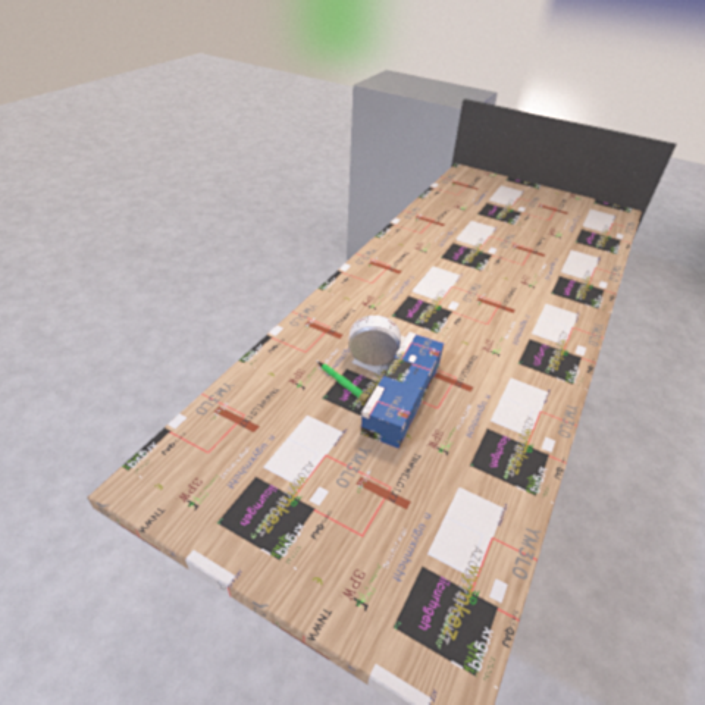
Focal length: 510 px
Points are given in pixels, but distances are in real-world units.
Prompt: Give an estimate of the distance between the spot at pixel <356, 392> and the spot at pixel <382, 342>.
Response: 4 inches

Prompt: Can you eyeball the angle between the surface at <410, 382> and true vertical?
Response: 90°

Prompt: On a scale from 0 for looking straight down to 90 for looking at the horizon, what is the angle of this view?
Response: 48°

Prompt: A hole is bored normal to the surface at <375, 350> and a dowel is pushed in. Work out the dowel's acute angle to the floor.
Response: 0°

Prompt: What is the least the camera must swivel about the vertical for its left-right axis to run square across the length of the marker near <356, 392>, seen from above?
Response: 47°

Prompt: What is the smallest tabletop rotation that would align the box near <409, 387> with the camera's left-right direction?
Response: 65°

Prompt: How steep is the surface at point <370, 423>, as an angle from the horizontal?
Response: 89°

